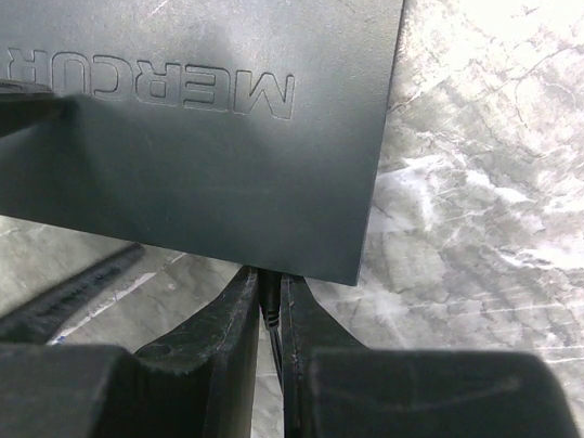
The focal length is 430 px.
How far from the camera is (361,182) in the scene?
11.5 centimetres

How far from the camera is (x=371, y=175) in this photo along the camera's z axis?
0.376 feet

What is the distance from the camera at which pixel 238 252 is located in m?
0.127

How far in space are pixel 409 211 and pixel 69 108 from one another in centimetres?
11.0

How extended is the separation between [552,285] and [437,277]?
34 millimetres

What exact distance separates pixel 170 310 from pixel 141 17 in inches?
4.13

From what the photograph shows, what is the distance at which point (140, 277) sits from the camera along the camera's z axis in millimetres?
166

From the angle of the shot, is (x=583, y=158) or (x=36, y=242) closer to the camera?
(x=583, y=158)

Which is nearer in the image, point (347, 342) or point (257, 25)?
point (347, 342)

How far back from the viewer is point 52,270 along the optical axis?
0.578 ft

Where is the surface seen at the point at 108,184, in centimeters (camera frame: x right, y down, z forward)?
(-5.7, -1.1, 13.0)

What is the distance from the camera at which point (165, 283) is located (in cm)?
16.5

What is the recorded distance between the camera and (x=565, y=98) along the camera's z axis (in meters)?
0.120

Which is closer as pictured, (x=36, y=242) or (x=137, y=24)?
(x=137, y=24)

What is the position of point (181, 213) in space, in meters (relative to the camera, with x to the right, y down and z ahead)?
(-0.033, -0.002, 0.127)

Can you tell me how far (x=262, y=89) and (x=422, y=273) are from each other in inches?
3.07

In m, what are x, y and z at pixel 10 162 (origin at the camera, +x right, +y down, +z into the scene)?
(-0.092, -0.018, 0.136)

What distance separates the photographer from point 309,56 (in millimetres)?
110

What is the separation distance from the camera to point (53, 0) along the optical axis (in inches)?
4.75

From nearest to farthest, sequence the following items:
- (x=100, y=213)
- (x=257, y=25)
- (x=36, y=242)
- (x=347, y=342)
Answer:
1. (x=347, y=342)
2. (x=257, y=25)
3. (x=100, y=213)
4. (x=36, y=242)

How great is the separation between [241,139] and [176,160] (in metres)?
0.021

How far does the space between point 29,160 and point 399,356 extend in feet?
0.460

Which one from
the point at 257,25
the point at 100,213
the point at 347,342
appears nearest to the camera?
the point at 347,342
